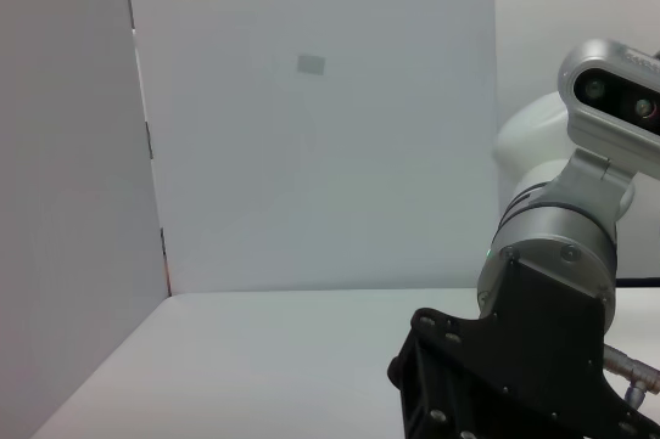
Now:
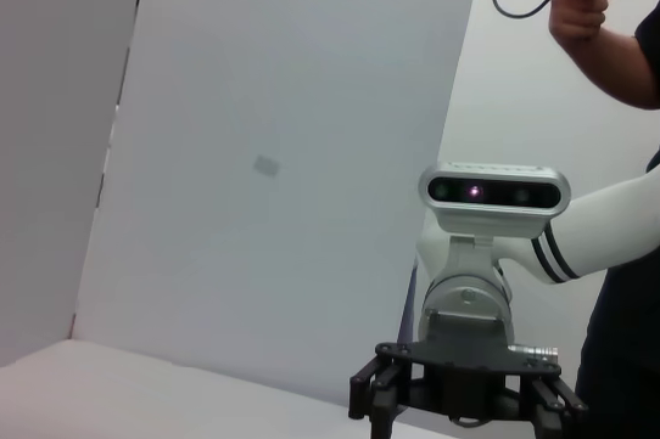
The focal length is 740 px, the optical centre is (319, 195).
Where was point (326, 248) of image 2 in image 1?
[398, 133]
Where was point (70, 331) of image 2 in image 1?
[168, 288]
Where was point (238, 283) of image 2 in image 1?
[317, 196]
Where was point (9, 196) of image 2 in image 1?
[63, 184]
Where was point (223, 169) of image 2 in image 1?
[265, 83]
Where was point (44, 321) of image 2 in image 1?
[140, 289]
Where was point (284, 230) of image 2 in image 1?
[348, 127]
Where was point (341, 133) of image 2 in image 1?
[379, 4]
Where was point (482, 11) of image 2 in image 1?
out of view
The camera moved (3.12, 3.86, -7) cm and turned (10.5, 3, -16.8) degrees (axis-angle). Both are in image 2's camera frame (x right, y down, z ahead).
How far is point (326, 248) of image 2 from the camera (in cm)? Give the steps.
In image 1: (398, 133)
Lens distortion: small
With the camera's turn undone = (398, 133) rotated by (-10.5, -3, 16.8) degrees = (354, 287)
Disparity in y = 287 - 248 = 39 px
Pixels from centre = 287 - 195 = 92 px
Depth = (focal length * move down - pixels from centre * move ahead) / disparity = (740 * 3.86 - 92 * (-7)) / 39 = (2856.4 - (-644)) / 39 = 3500.4 / 39 = 89.8 cm
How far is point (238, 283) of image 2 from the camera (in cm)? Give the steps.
In image 1: (317, 196)
Lens distortion: small
With the camera's turn undone = (317, 196) rotated by (-10.5, -3, 16.8) degrees = (258, 325)
Disparity in y = 325 - 283 = 42 px
Pixels from centre = 325 - 195 = 130 px
Depth = (focal length * move down - pixels from centre * move ahead) / disparity = (740 * 3.86 - 130 * (-7)) / 42 = (2856.4 - (-910)) / 42 = 3766.4 / 42 = 89.7 cm
